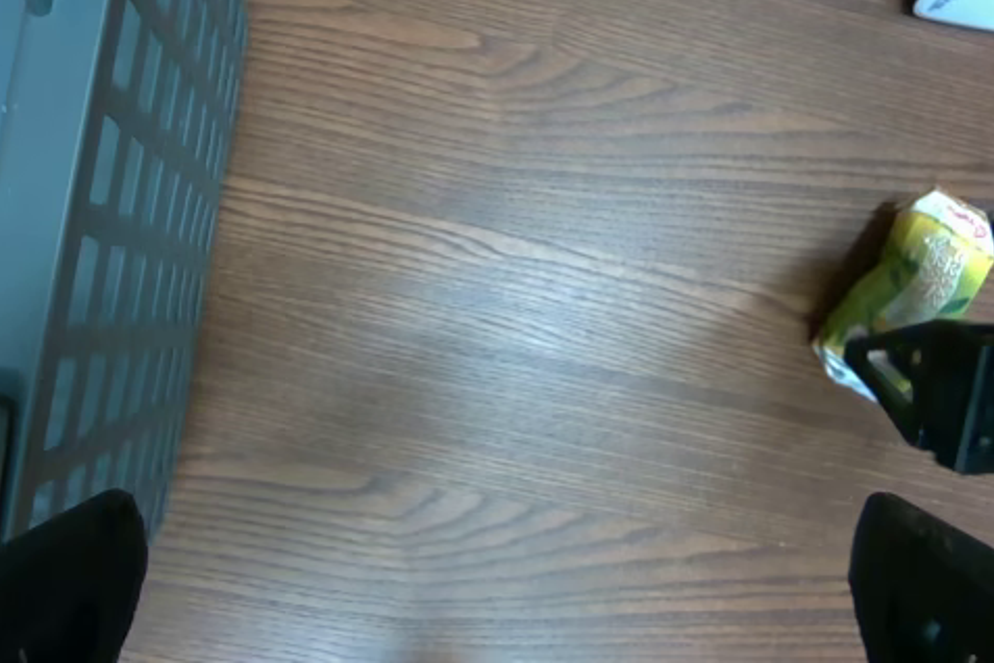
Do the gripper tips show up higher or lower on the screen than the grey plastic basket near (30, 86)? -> Lower.
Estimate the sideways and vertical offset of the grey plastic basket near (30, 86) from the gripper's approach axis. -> Left: 11.7 cm, then up: 4.3 cm.
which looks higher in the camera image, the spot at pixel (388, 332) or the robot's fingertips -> The spot at pixel (388, 332).
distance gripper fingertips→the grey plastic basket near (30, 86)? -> ~16.4 cm.
